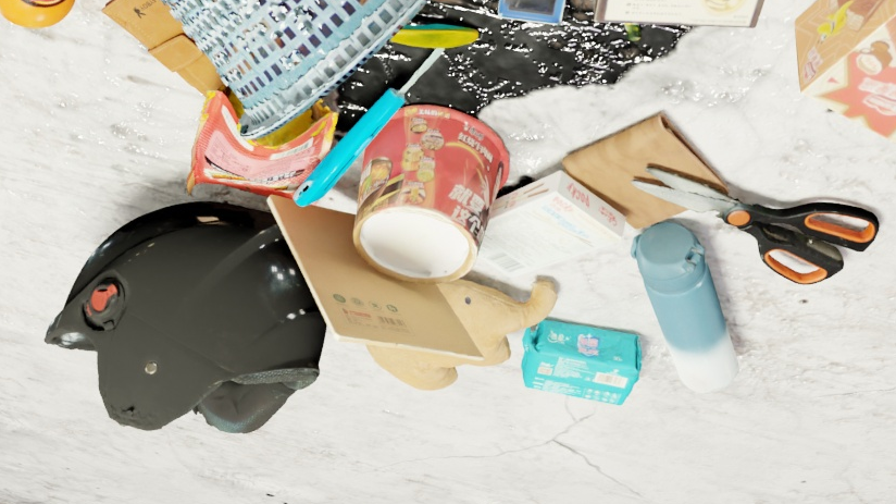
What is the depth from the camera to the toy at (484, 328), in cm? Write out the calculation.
Opposite edges: (417, 389), (545, 276)
True size across the line of sight ≈ 18.2 cm
Size in pixels = √((545 − 417)² + (389 − 276)²) = 171 px
Focal length ≈ 1000 px
Distance = focal length × true size ÷ size in pixels = 1000 × 18.2 ÷ 171 = 106.4 cm
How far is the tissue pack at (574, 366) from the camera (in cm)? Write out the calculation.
Opposite edges: (523, 348), (640, 368)
True size across the line of sight ≈ 13.1 cm
Size in pixels = √((640 − 523)² + (368 − 348)²) = 119 px
Distance = focal length × true size ÷ size in pixels = 1000 × 13.1 ÷ 119 = 110.1 cm
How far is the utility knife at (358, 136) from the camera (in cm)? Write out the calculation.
Opposite edges: (435, 48), (299, 206)
True size across the line of sight ≈ 17.7 cm
Size in pixels = √((435 − 299)² + (206 − 48)²) = 208 px
Distance = focal length × true size ÷ size in pixels = 1000 × 17.7 ÷ 208 = 85.1 cm
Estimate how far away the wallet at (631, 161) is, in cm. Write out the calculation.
Opposite edges: (561, 162), (726, 188)
True size across the line of sight ≈ 14.7 cm
Size in pixels = √((726 − 561)² + (188 − 162)²) = 167 px
Distance = focal length × true size ÷ size in pixels = 1000 × 14.7 ÷ 167 = 88.0 cm
